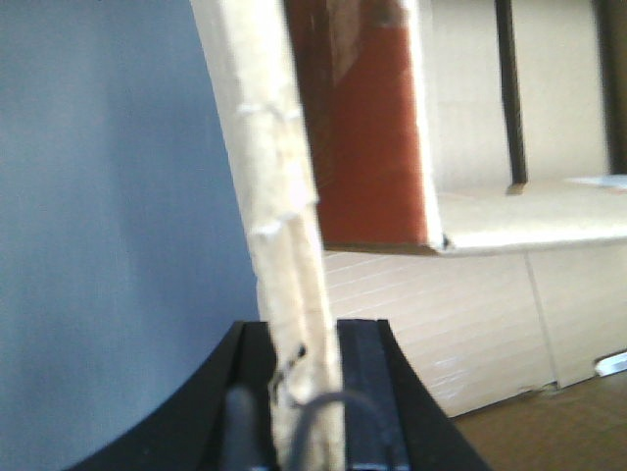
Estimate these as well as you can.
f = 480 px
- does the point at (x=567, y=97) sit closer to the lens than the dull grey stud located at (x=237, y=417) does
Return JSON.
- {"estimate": false}
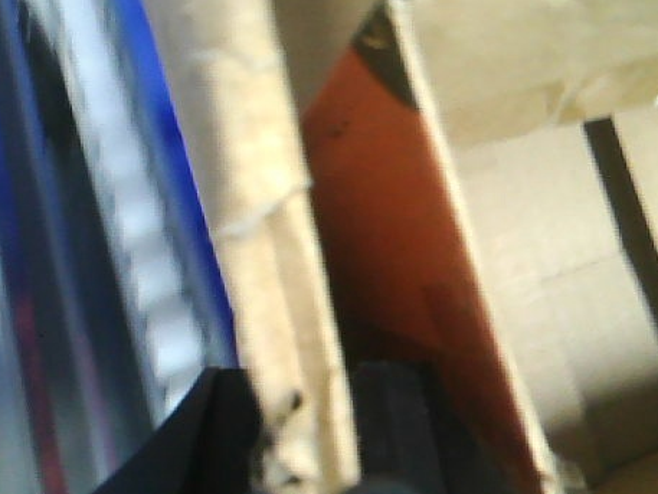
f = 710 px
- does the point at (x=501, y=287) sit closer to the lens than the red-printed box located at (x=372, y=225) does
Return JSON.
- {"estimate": false}
